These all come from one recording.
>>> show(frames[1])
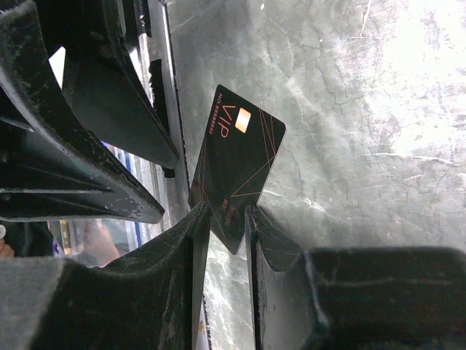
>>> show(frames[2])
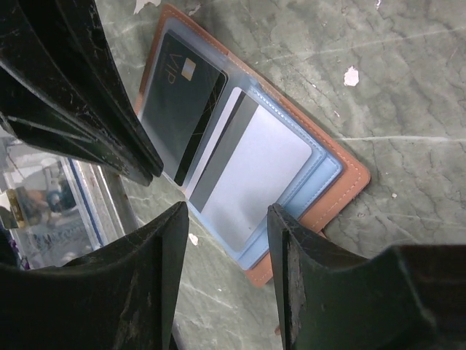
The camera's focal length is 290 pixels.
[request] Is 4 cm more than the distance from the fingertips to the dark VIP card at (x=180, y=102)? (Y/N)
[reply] N
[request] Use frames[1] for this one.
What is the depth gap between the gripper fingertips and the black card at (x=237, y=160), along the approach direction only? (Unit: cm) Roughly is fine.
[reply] 2 cm
